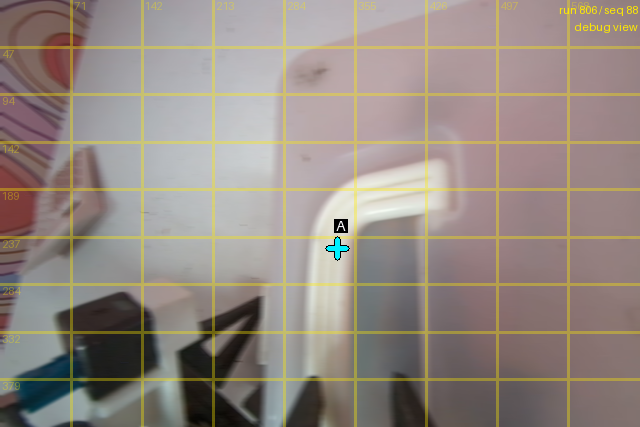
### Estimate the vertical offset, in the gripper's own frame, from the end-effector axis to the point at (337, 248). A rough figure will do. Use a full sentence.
In the eye-in-hand camera, the up/down gap between the gripper's aim and the point at (337, 248) is 0.04 m up.

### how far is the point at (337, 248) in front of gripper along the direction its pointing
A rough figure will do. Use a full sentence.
Along the tool axis, the point at (337, 248) sits beyond the tool tip by 0.03 m.

